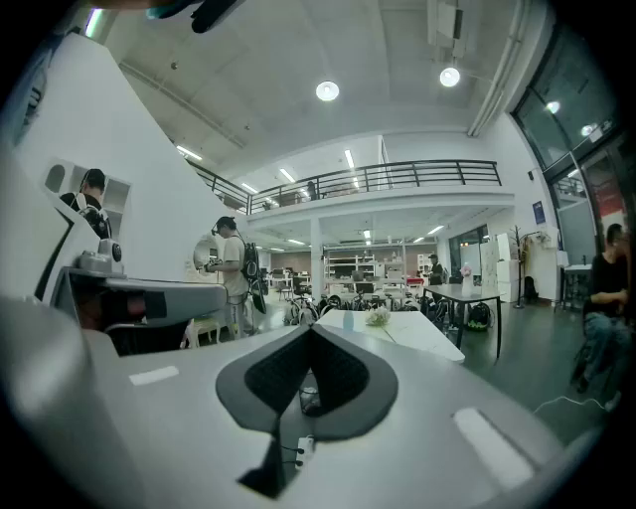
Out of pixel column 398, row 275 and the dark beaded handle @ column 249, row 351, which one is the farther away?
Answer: no dark beaded handle in this image
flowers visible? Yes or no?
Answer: yes
